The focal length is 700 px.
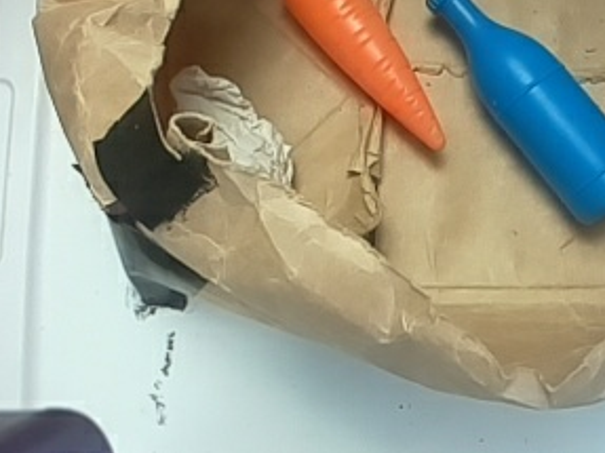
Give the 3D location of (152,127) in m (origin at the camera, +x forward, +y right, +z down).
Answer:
(0.160, -0.034, -0.023)

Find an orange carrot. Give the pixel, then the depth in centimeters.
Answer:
[357, 47], 26.5 centimeters

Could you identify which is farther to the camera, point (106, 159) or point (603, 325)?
point (603, 325)

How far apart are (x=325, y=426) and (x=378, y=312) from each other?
5.22 inches

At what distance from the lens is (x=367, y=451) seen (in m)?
0.265

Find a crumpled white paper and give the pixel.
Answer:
[226,119]

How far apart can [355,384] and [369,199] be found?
72 millimetres

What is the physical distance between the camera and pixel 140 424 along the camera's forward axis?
279 millimetres

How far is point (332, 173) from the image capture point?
10.90 inches

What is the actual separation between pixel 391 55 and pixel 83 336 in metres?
0.166

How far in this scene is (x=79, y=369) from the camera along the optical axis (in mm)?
286

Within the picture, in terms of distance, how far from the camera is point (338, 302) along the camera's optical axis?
6.05 inches

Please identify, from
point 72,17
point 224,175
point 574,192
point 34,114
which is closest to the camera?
point 224,175

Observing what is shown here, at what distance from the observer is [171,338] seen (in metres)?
0.282

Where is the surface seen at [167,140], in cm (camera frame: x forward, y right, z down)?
(15.9, -3.1, -2.0)

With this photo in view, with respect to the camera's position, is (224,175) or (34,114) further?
(34,114)

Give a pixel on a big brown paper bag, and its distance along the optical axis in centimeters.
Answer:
(344, 285), 15.3 centimeters

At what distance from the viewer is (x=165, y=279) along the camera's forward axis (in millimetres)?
244

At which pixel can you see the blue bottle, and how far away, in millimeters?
[540,102], 250 millimeters

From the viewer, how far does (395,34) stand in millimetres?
288

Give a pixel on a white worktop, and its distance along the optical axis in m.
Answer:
(410, 428), 0.264 m
